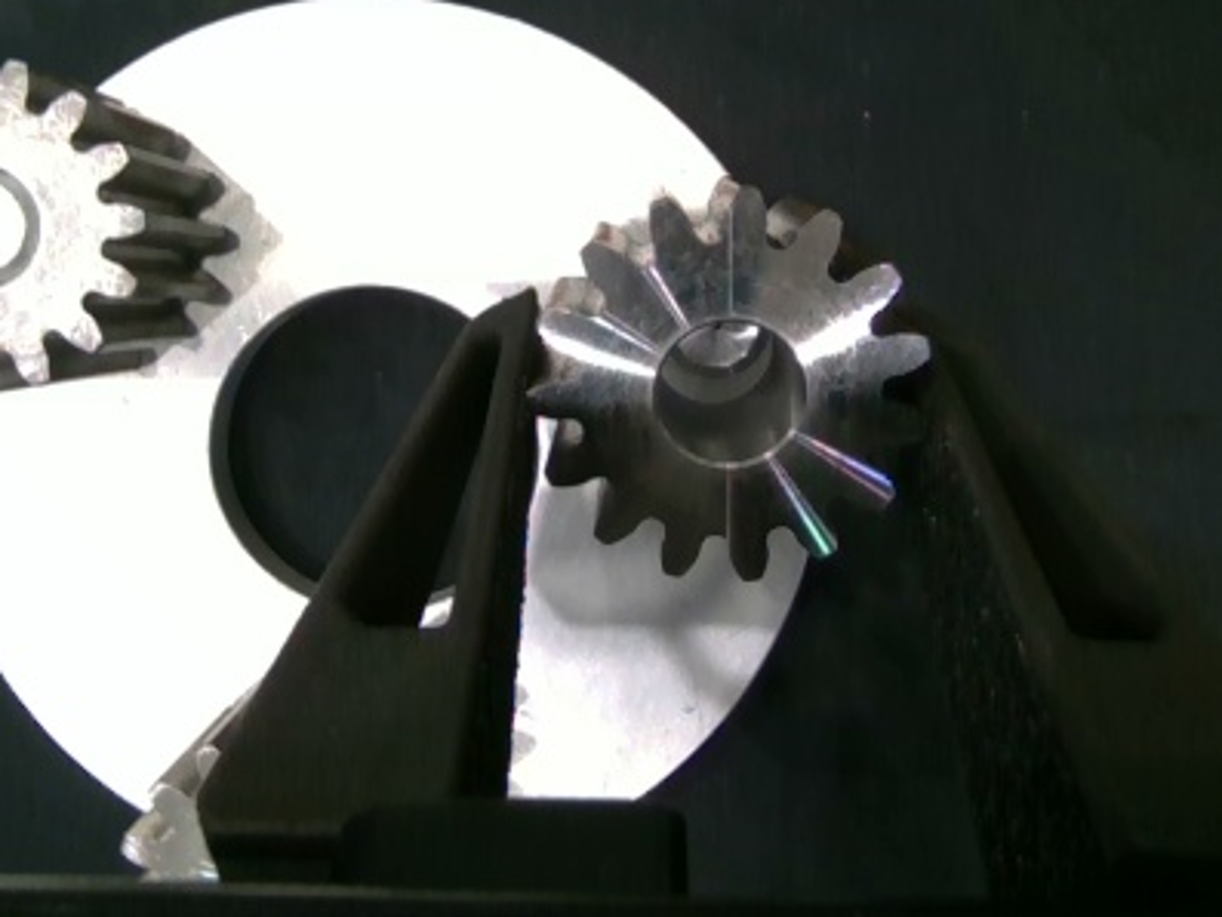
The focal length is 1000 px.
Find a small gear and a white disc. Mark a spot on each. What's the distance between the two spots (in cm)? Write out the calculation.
Small gear: at (29, 241), depth ≈ 12.4 cm
White disc: at (426, 143), depth ≈ 15.1 cm
Gap across the image ≈ 4.8 cm
Depth gap = 15.1 - 12.4 = 2.7 cm
Total distance = √(gap across the image² + depth gap²) = √(4.8² + 2.7²) = 5.5 cm
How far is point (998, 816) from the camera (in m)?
0.09
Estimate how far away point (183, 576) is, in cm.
15.4
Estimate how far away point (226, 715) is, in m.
0.15
